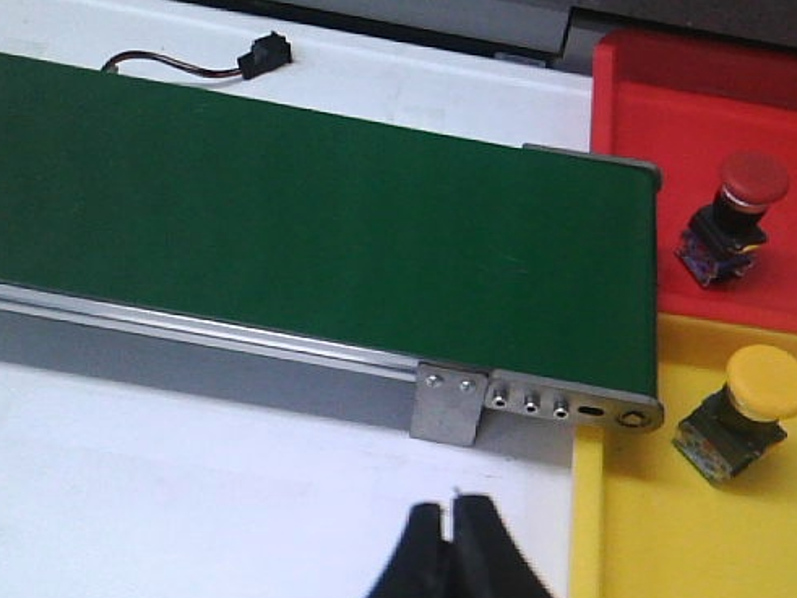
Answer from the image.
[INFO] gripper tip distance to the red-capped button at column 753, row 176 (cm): 38
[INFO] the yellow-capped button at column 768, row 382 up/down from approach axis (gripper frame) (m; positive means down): 0.07
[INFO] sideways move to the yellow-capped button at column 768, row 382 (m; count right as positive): 0.14
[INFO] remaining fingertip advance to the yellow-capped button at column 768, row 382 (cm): 23
